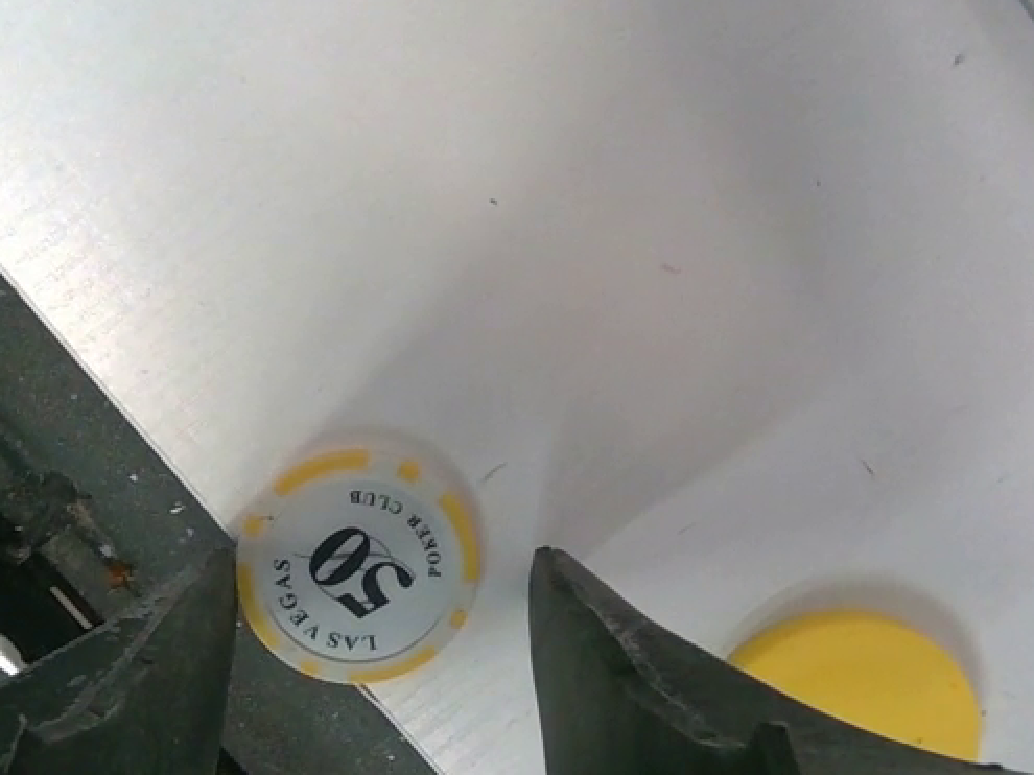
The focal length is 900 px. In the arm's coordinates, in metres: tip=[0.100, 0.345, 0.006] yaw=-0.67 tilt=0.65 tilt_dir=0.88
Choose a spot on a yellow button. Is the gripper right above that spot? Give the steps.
Yellow button: at (849, 661)
Spot straight below the gripper: (382, 564)
Offset right in the image: about 0.080 m
Offset up in the image: about -0.017 m
Image right, in the arm's axes = (cos(yaw), sin(yaw)) = (cos(-0.67), sin(-0.67)) = (0.784, -0.621)
Image up, in the arm's axes = (-sin(yaw), cos(yaw)) = (0.621, 0.784)
Move = offset right * image right + offset up * image up = 0.080 * (0.784, -0.621) + (-0.017) * (0.621, 0.784) = (0.052, -0.063) m
Goal = tip + move = (0.100, 0.345) + (0.052, -0.063) = (0.152, 0.282) m
Length of the move = sqrt(0.052^2 + (-0.063)^2) = 0.082 m
Lined up (within 0.02 m)? 0.082 >= 0.02, so no
